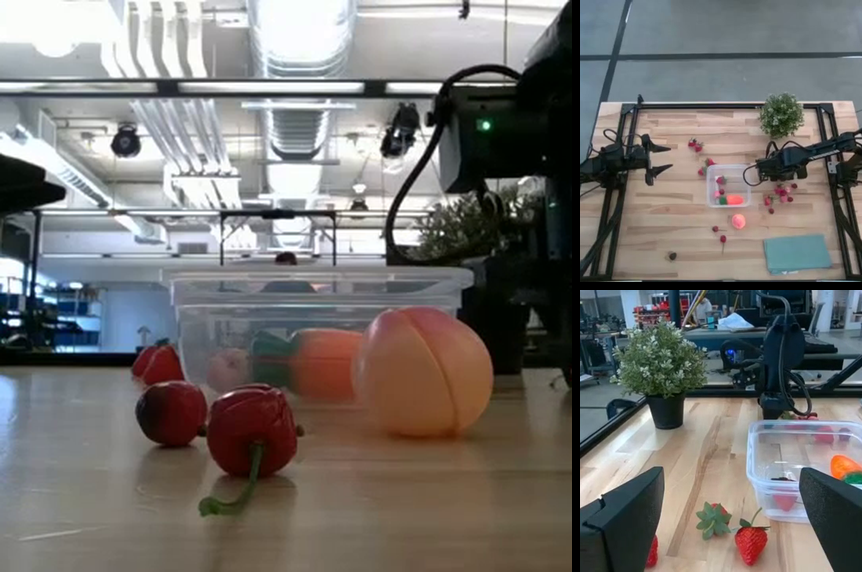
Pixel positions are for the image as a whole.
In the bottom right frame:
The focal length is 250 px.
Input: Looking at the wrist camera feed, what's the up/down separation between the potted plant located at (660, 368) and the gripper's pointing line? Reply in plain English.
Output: 8 millimeters up.
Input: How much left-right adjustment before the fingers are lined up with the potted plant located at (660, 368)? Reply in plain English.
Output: It's 103 millimeters left.
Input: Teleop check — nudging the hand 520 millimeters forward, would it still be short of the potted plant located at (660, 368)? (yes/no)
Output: no
